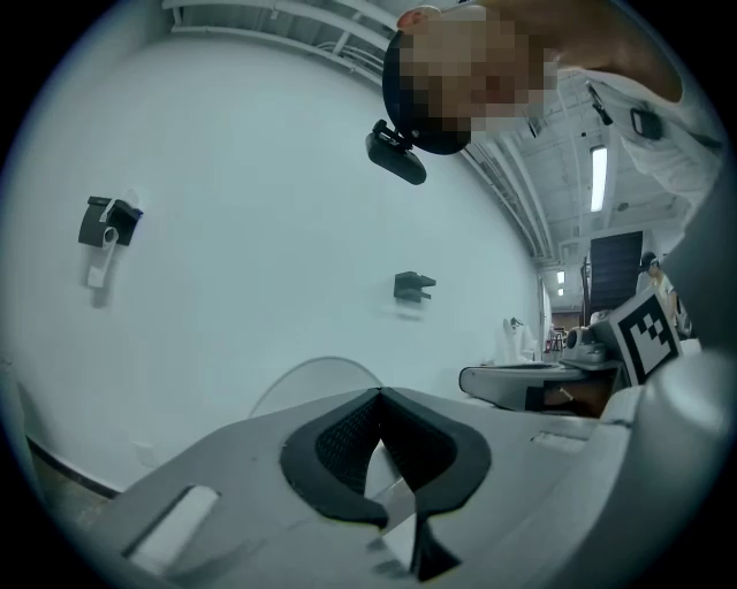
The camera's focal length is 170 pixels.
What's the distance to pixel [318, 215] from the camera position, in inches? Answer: 22.7 in
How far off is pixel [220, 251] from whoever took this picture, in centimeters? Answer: 40.0 cm
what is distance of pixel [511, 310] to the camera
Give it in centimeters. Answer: 166.9 cm
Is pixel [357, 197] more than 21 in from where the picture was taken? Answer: yes
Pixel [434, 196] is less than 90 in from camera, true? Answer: yes
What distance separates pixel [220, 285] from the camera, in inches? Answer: 15.6 in
